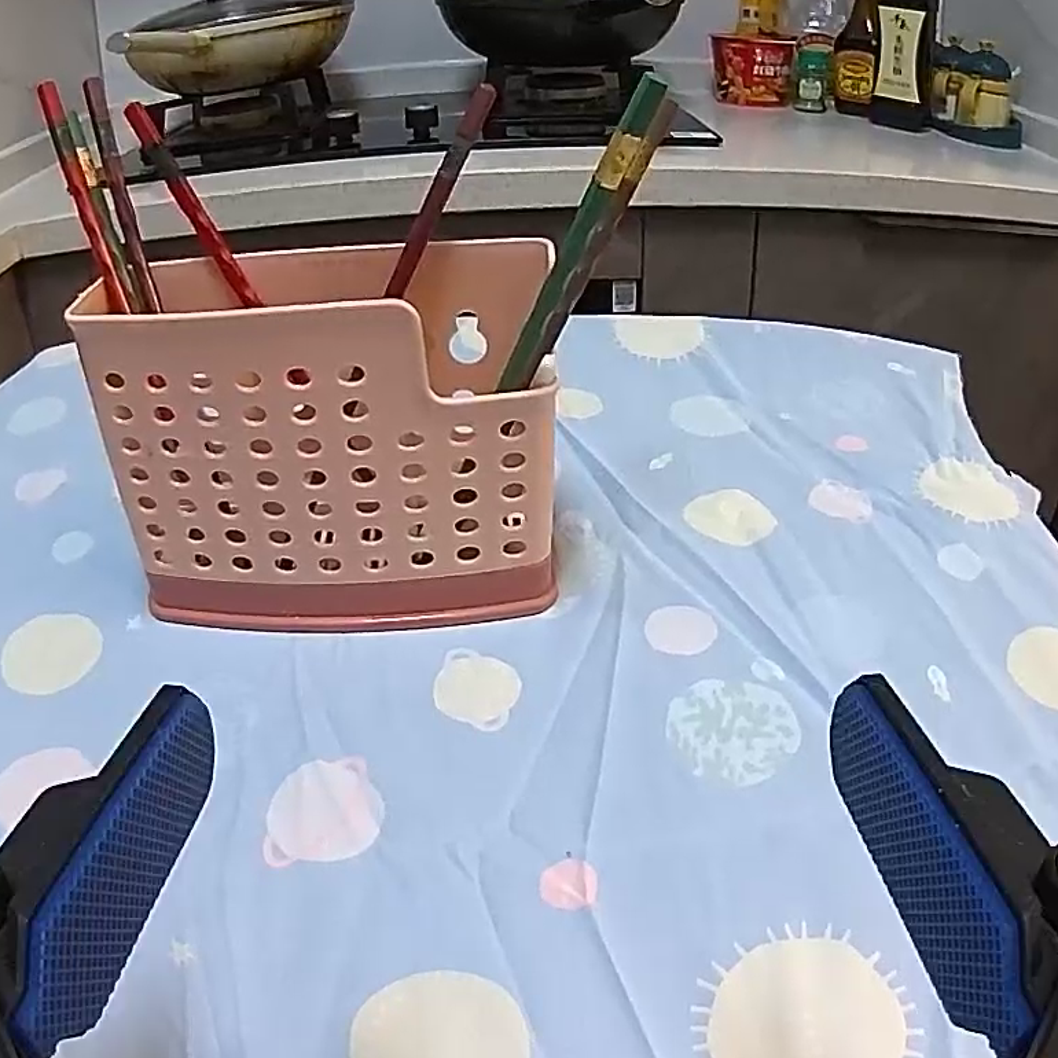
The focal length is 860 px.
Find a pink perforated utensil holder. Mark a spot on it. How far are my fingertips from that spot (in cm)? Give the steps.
Where the fingertips would meet: pixel (533, 703), depth ~ 12.9 cm
Pink perforated utensil holder: pixel (318, 458), depth ~ 31.4 cm
Ahead = object depth - fingertip depth = 31.4 - 12.9 = 18.5 cm
Right of the fingertips ~ -7.9 cm
Down from the fingertips ~ -4.0 cm
Distance = sqrt(ahead**2 + right**2 + down**2) = sqrt(18.5**2 + (-7.9)**2 + (-4.0)**2) = 20.5 cm
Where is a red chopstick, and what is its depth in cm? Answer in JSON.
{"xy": [158, 154], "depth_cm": 30.5}
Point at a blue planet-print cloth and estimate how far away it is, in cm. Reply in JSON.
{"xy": [524, 991], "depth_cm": 22.0}
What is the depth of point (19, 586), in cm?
37.3
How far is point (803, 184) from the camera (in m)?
0.808
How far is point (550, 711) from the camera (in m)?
0.317
